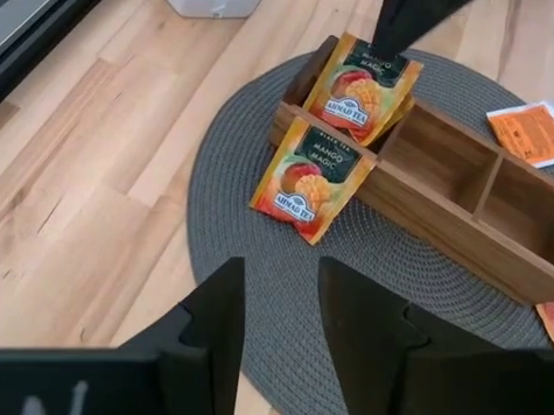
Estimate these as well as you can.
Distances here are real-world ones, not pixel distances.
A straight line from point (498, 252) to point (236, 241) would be 18.3 centimetres long.
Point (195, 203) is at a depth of 28.5 centimetres.
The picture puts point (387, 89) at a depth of 28.6 centimetres.
